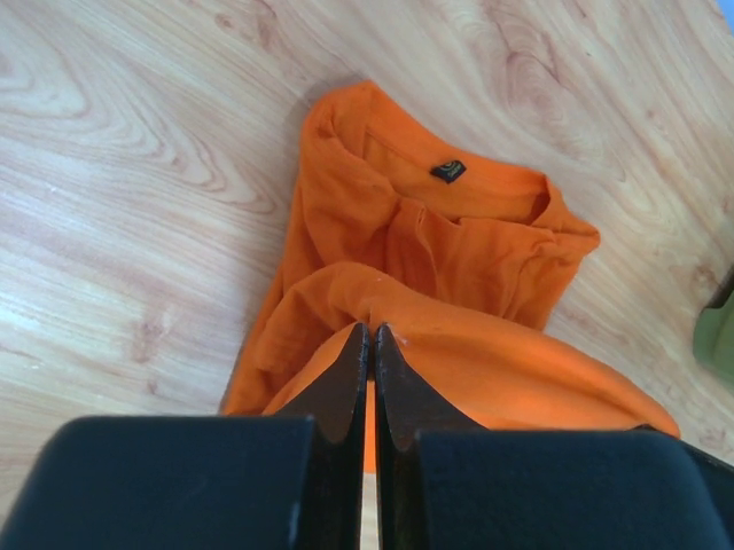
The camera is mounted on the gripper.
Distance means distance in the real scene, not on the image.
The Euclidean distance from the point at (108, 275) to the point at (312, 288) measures 10.7 cm.
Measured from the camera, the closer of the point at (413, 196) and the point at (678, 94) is the point at (413, 196).
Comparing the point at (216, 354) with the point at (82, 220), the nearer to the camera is the point at (82, 220).
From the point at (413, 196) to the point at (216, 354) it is 15.6 cm.
